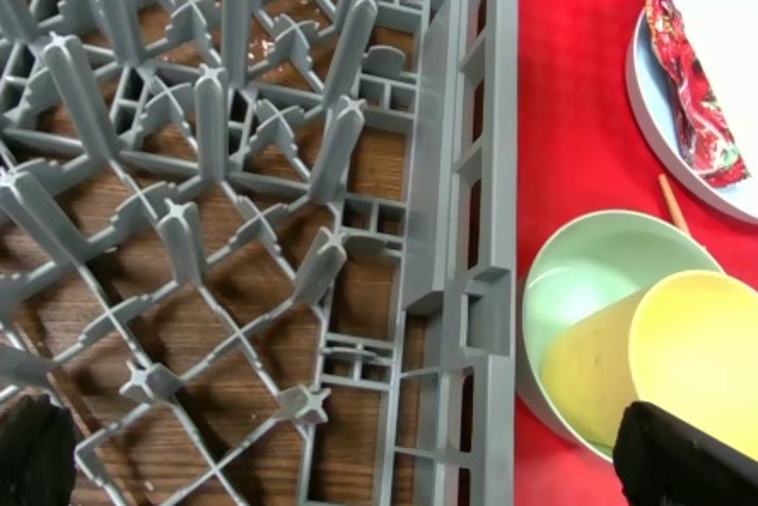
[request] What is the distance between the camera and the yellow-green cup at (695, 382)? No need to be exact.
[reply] About 229 mm.
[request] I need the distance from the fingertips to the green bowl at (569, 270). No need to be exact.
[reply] About 238 mm.
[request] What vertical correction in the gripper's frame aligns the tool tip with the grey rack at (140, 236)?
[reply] Down by 45 mm.
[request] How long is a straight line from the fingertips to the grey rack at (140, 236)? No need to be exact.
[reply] About 201 mm.
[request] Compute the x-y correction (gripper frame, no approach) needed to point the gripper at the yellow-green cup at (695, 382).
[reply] Right by 147 mm, down by 83 mm.
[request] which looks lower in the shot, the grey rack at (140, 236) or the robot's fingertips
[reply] The robot's fingertips.
